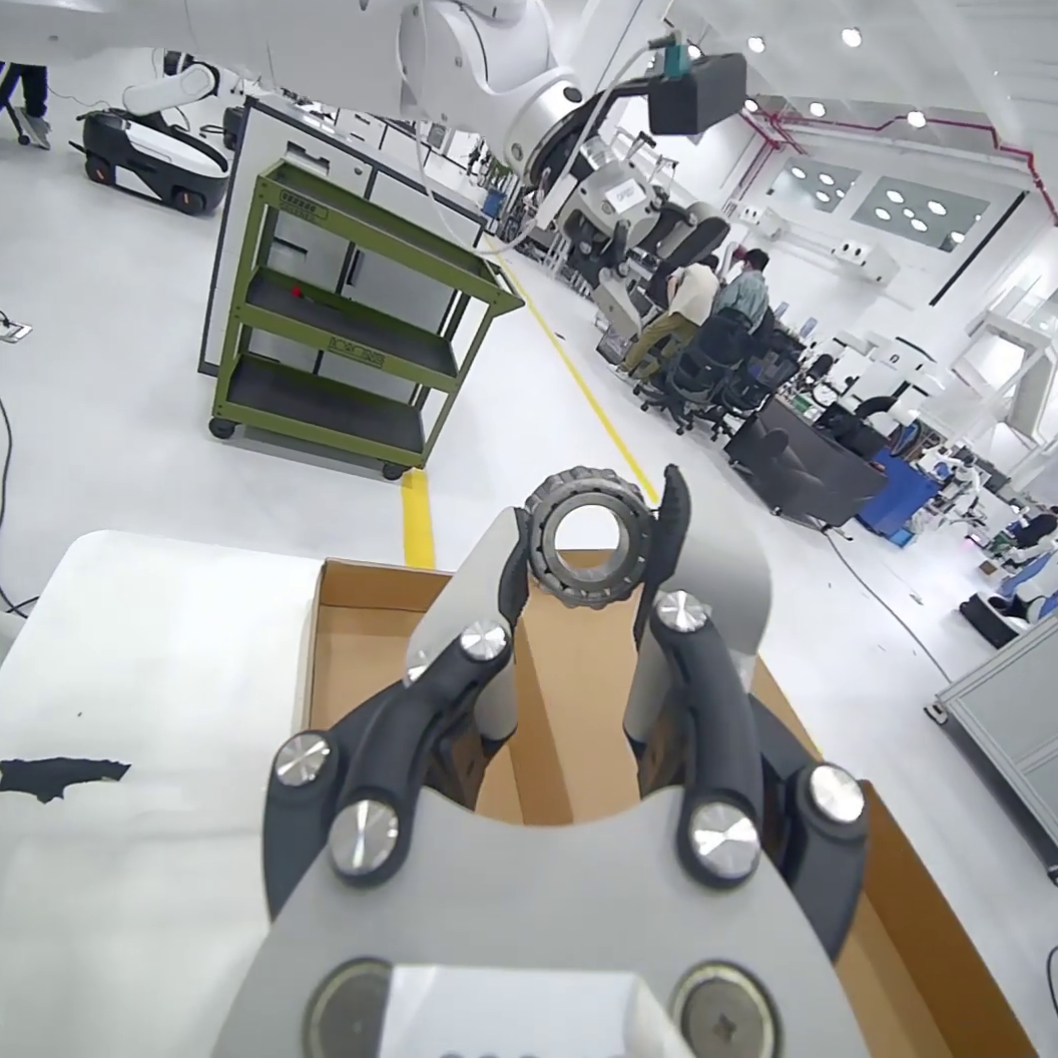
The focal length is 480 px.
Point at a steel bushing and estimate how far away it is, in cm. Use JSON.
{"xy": [584, 486], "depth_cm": 12.0}
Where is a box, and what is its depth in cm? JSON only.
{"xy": [923, 993], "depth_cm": 28.4}
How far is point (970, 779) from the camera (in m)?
1.976
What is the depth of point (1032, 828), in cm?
191.2
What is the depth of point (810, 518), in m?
3.485
